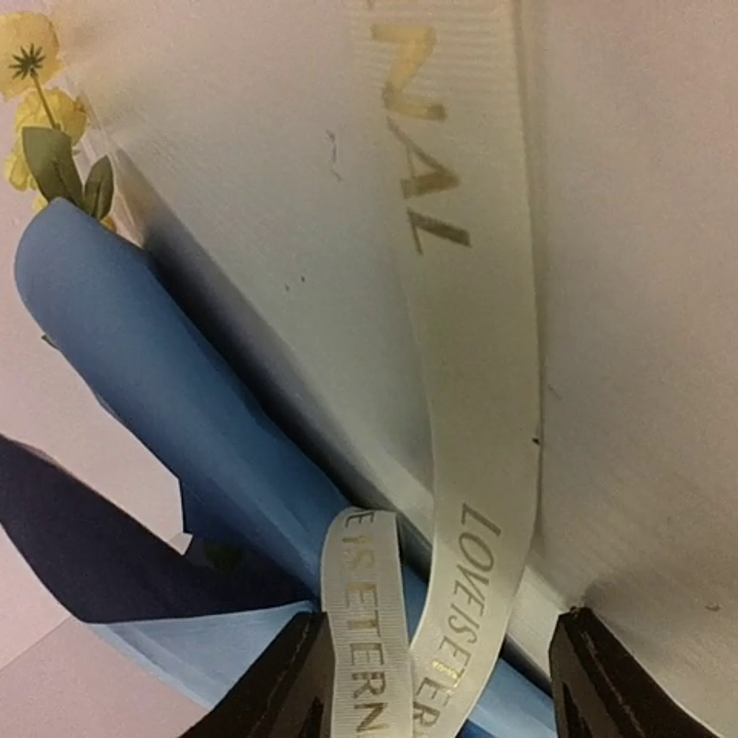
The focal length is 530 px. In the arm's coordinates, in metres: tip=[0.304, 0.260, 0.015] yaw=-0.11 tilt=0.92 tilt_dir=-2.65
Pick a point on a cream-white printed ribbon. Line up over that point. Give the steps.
Cream-white printed ribbon: pixel (437, 60)
Where the gripper would land: (501, 589)
Gap right in the image: about -0.025 m
Gap up in the image: about 0.089 m
Image right, in the arm's axes = (cos(yaw), sin(yaw)) = (cos(-0.11), sin(-0.11)) = (0.994, -0.110)
Image up, in the arm's axes = (-sin(yaw), cos(yaw)) = (0.110, 0.994)
Move = gap right * image right + gap up * image up = -0.025 * (0.994, -0.110) + 0.089 * (0.110, 0.994) = (-0.015, 0.091) m
Target = tip + move = (0.304, 0.260) + (-0.015, 0.091) = (0.289, 0.351) m
Distance to move = sqrt((-0.015)^2 + 0.091^2) = 0.092 m
Already lined up (within 0.02 m)? 0.092 >= 0.02, so no
